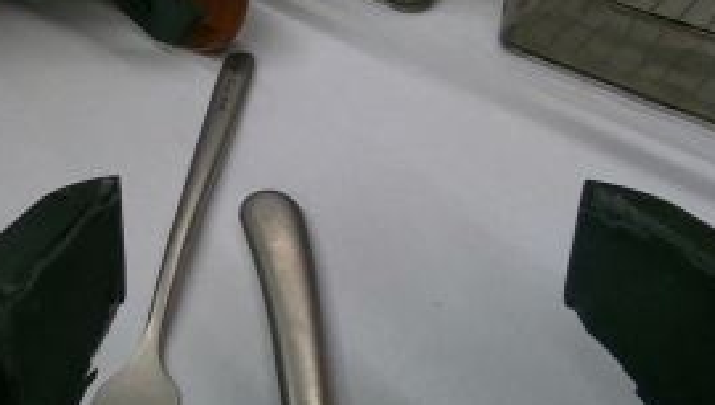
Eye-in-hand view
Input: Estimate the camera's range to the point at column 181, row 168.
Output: about 19.0 centimetres
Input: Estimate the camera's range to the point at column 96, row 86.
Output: about 22.1 centimetres
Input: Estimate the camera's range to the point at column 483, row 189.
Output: about 18.0 centimetres
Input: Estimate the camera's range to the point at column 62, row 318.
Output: about 7.1 centimetres
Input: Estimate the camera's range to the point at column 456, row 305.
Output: about 15.5 centimetres
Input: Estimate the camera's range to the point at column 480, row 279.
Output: about 16.0 centimetres
